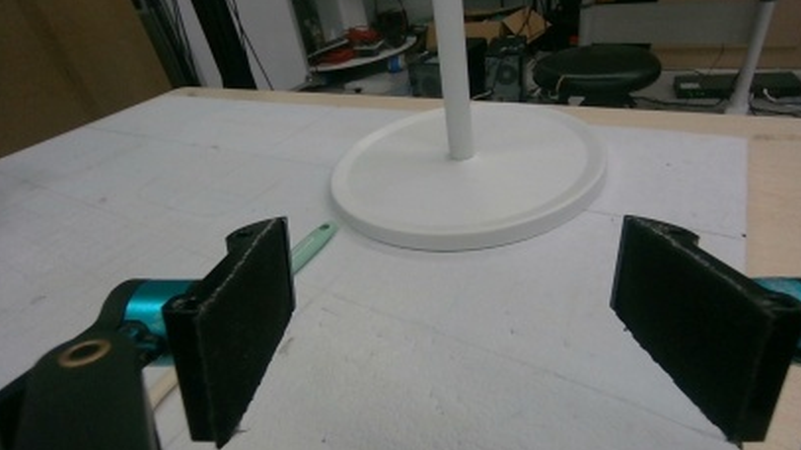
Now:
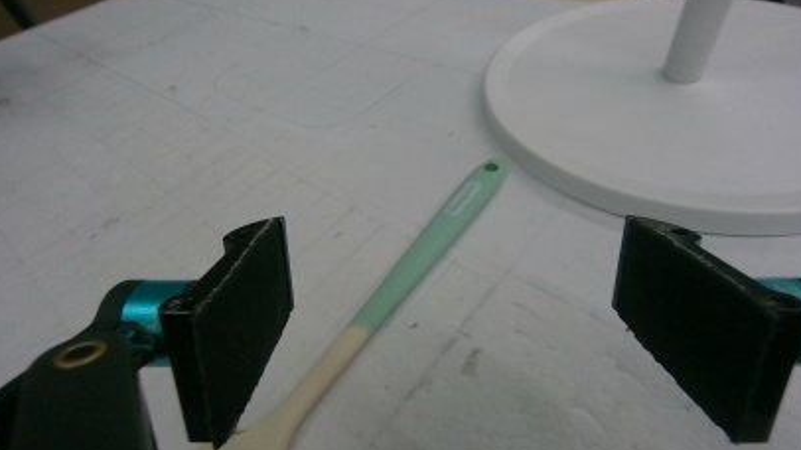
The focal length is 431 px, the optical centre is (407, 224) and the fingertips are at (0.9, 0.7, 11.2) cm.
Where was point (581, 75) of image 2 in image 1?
[397, 162]
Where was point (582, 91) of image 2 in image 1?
[395, 172]
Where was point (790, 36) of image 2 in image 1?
[525, 123]
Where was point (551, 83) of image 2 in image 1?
[375, 168]
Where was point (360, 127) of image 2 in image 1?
[243, 212]
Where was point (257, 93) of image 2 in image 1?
[170, 196]
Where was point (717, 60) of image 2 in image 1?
[483, 143]
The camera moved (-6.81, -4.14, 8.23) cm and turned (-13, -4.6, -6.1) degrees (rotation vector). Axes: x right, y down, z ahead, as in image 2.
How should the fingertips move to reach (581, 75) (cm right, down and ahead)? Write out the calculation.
Same point in image 1: (397, 162)
Lens distortion: small
Without the rotation = (397, 162) rotated by (13, 4.6, 6.1) degrees = (445, 58)
Disparity in x = 445 − 581 = -136 px
Pixels from centre = 445 − 407 = 38 px
Depth = (focal length × move right − pixels from centre × move ahead) ÷ disparity = (431 × (-6.81) − 38 × 8.23) ÷ (-136) = (-2935.11 − 312.74) ÷ (-136) = -3247.85 ÷ (-136) = 23.9 cm
Right of the camera = (x − centre x) × depth ÷ focal length = (581 − 407) × 23.9 ÷ 431 = 9.6 cm
Down from the camera = (y − centre y) × depth ÷ focal length = (75 − 224) × 23.9 ÷ 431 = -8.3 cm
From the fingertips = (right, down, depth) − fingertips = (9.6, -8.3, 23.9) − (0.9, 0.7, 11.2) = (8.7, -9.0, 12.7) cm
If I closed now, would that point be between the fingertips? no
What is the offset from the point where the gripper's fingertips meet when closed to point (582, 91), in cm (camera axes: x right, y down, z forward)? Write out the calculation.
Same point in image 1: (395, 172)
Lens distortion: small
Without the rotation = (395, 172) rotated by (13, 4.6, 6.1) degrees = (441, 69)
Disparity in x = 441 − 582 = -141 px
Pixels from centre = 441 − 407 = 34 px
Depth = (focal length × move right − pixels from centre × move ahead) ÷ disparity = (431 × (-6.81) − 34 × 8.23) ÷ (-141) = (-2935.11 − 279.82) ÷ (-141) = -3214.93 ÷ (-141) = 22.8 cm
Right of the camera = (x − centre x) × depth ÷ focal length = (582 − 407) × 22.8 ÷ 431 = 9.3 cm
Down from the camera = (y − centre y) × depth ÷ focal length = (91 − 224) × 22.8 ÷ 431 = -7.0 cm
From the fingertips = (right, down, depth) − fingertips = (9.3, -7.0, 22.8) − (0.9, 0.7, 11.2) = (8.4, -7.7, 11.6) cm
If I closed now, would that point be between the fingertips? no
